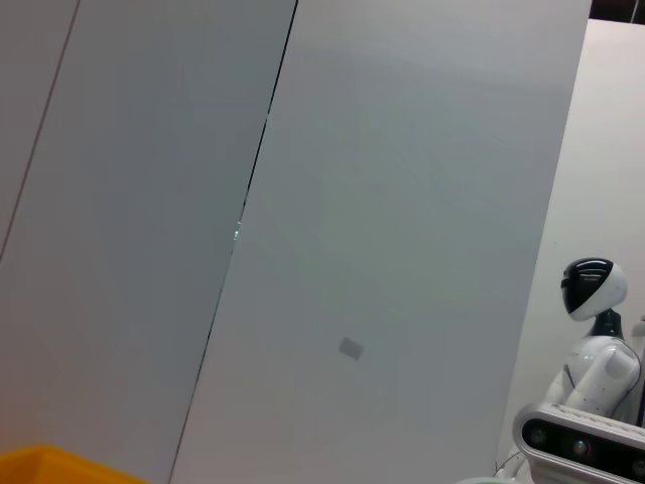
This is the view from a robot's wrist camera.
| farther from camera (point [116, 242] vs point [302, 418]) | point [302, 418] |
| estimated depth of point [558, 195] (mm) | 2548 |
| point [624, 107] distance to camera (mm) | 2555 |
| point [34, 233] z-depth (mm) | 500 |
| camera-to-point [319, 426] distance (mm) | 798 |
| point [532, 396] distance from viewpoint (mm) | 2415 |
